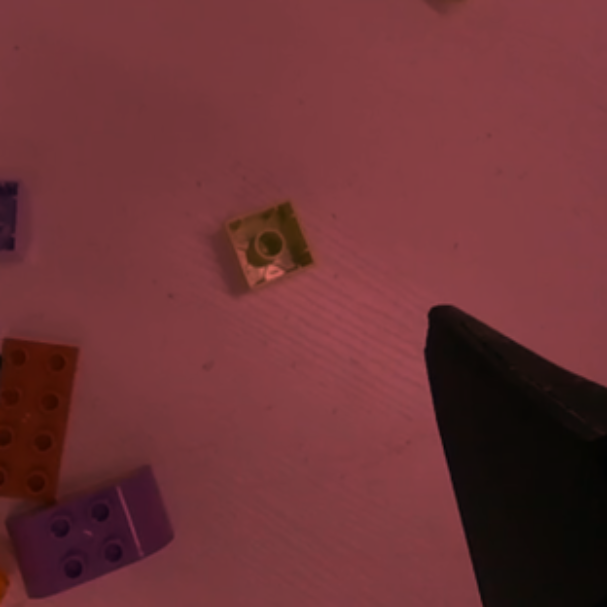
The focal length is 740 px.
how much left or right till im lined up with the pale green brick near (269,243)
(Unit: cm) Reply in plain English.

The side-to-side move that centers the gripper on the pale green brick near (269,243) is 2.0 cm right.

